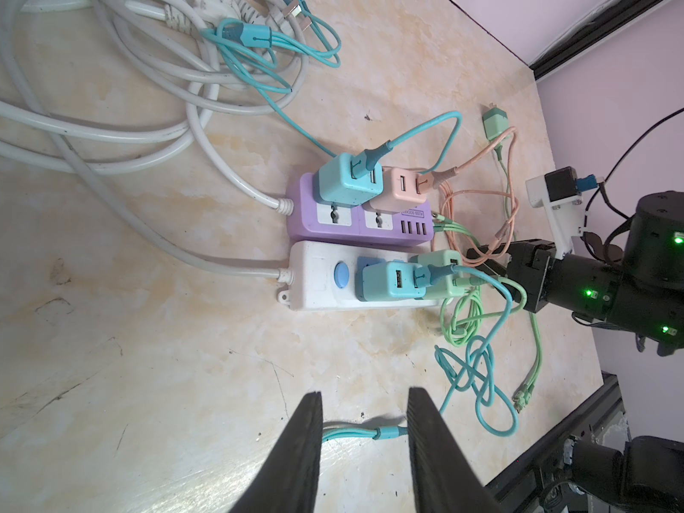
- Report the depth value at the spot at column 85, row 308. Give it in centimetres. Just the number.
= 18.3
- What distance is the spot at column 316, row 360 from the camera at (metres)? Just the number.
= 0.251
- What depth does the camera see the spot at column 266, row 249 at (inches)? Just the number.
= 9.6
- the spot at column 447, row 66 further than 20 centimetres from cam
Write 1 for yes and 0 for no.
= 1
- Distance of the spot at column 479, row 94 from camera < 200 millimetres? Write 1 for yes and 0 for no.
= 0
